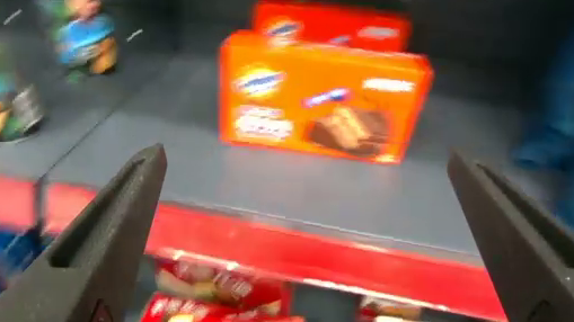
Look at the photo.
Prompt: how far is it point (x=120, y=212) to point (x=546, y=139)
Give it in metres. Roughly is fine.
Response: 0.42 metres

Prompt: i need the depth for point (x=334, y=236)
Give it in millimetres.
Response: 291 millimetres

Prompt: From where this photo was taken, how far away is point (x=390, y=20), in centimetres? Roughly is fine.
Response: 43 centimetres

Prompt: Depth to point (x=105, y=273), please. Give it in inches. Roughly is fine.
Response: 3 inches

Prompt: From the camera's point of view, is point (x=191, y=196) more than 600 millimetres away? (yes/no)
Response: No

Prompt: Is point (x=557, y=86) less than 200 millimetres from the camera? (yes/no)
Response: No

